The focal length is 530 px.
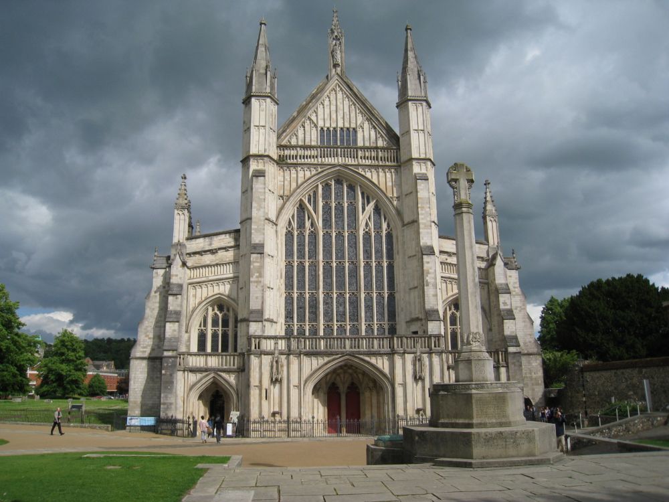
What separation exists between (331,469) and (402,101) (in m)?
26.2

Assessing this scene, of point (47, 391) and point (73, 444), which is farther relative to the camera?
point (47, 391)

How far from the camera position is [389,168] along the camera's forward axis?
32094mm

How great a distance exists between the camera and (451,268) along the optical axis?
31.4m

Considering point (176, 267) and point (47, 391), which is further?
point (47, 391)

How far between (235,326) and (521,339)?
55.0 feet

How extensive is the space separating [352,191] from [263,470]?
910 inches

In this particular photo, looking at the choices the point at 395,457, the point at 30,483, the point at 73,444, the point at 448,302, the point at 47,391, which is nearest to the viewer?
the point at 30,483

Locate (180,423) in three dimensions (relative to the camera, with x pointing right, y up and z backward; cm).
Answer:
(-763, -857, -2645)

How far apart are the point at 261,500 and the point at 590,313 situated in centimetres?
3461

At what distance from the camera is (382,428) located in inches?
1021

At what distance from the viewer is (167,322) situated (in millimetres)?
28078

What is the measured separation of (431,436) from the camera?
35.6 ft

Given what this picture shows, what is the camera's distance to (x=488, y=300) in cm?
3153

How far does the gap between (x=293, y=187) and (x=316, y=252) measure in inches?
159

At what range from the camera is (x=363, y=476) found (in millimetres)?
9258

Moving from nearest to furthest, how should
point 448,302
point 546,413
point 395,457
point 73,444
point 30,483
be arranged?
point 30,483
point 395,457
point 73,444
point 546,413
point 448,302

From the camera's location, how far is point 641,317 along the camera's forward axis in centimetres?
3553

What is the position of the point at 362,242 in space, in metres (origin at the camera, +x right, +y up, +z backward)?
(1.62, 0.49, -31.09)

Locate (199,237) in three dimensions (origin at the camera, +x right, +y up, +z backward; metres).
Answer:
(-7.92, 0.77, -31.27)

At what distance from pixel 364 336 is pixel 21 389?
94.2 ft

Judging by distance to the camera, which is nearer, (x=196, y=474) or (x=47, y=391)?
(x=196, y=474)

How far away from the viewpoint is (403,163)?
1256 inches
